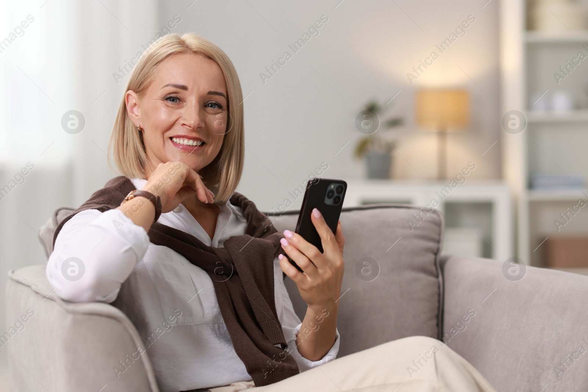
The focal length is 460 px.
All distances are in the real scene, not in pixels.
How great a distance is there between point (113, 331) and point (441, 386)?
1.58 feet

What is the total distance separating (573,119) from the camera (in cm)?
281

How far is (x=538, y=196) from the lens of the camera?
278 cm

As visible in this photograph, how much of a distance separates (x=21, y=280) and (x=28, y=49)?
5.44 feet

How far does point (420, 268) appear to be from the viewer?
123cm

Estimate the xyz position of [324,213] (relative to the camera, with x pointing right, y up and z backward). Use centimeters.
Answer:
(6, -4, -93)

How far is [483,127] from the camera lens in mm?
3135

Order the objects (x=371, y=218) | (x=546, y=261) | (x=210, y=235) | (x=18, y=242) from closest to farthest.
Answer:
(x=210, y=235)
(x=371, y=218)
(x=18, y=242)
(x=546, y=261)

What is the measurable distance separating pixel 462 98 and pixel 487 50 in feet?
1.85

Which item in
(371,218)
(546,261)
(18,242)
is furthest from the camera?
(546,261)

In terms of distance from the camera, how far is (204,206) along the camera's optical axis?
1.08 metres

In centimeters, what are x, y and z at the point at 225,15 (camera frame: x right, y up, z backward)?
(-40, 106, -269)

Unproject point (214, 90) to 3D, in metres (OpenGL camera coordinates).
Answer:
(-0.17, 0.23, -1.00)

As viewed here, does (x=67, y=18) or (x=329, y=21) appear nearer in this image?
(x=67, y=18)

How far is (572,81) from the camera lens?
117 inches

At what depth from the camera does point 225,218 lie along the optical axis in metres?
1.07

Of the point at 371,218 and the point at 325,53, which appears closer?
the point at 371,218

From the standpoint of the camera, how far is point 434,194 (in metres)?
2.69

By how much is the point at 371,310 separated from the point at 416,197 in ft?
5.29

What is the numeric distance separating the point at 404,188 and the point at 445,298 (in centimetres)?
150

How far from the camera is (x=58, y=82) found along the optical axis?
87.8 inches

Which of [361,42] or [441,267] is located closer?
[441,267]

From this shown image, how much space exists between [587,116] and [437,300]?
2237 mm
